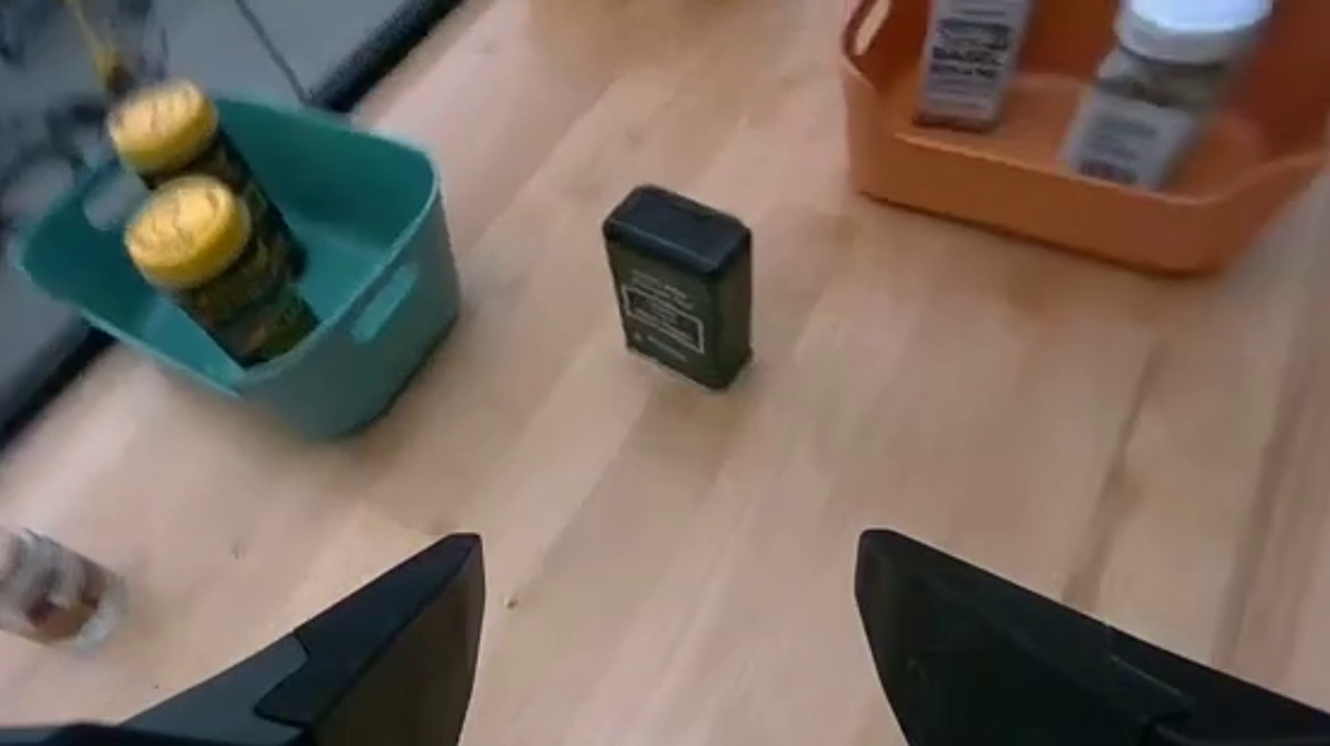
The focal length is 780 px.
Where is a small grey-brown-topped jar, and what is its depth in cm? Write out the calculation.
Pixel: (32, 588)
Edges: (17, 633), (58, 544)
Size in pixels = sqrt((58 - 17)^2 + (633 - 544)^2) = 98 px
True size: about 4.0 cm
Distance = focal length * true size / size in pixels = 780 * 4.0 / 98 = 31.8 cm
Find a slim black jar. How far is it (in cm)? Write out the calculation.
Pixel: (678, 286)
Edges: (615, 287), (752, 287)
Size in pixels = 752 - 615 = 137 px
True size: about 6.1 cm
Distance = focal length * true size / size in pixels = 780 * 6.1 / 137 = 34.7 cm
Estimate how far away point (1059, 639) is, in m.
0.070
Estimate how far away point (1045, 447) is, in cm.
32.3
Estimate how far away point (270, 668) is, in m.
0.066
